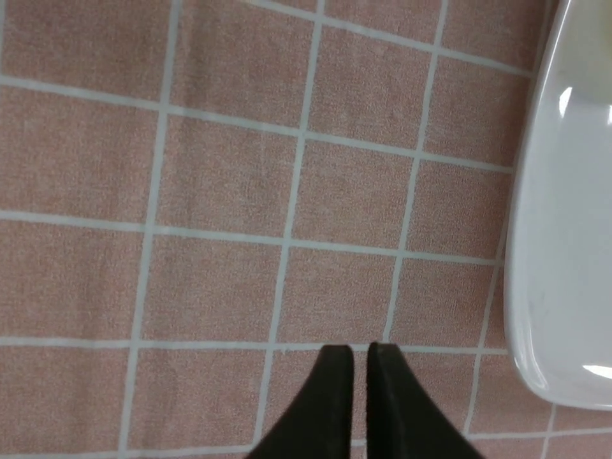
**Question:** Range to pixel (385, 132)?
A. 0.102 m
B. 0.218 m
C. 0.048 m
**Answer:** B

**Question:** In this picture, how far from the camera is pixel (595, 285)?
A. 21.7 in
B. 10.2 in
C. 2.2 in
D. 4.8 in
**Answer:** B

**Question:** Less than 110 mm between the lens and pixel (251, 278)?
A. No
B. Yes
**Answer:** A

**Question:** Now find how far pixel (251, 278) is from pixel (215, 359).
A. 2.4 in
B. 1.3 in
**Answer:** B

